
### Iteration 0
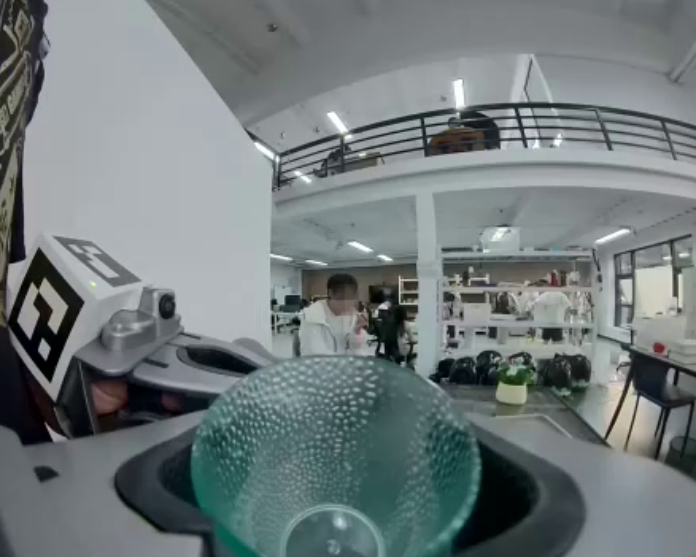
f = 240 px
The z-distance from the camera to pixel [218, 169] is 119.9 cm.
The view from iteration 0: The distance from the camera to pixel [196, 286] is 105.4 cm.

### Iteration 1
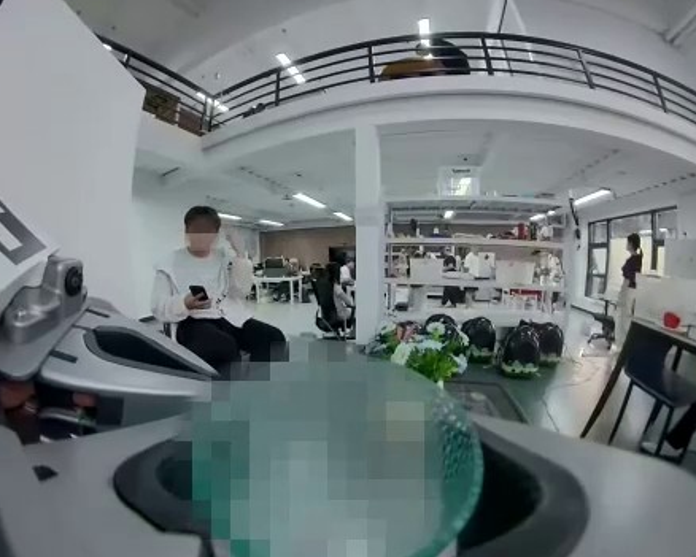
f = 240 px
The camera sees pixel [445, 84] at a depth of 194.1 cm.
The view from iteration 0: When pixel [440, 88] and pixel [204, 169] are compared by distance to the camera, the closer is pixel [204, 169].

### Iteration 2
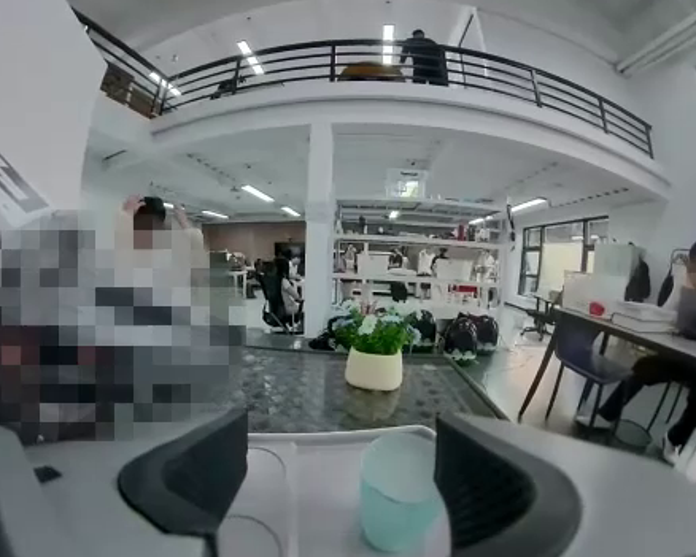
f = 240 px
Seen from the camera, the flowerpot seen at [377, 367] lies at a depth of 46.3 cm.
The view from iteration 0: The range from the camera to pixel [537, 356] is 232.9 cm.
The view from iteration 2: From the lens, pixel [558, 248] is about 480.4 cm away.
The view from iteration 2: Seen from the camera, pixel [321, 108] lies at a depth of 231.1 cm.
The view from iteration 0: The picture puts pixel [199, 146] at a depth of 105.4 cm.
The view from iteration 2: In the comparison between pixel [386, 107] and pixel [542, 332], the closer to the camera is pixel [386, 107].
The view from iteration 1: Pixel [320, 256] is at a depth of 705.4 cm.
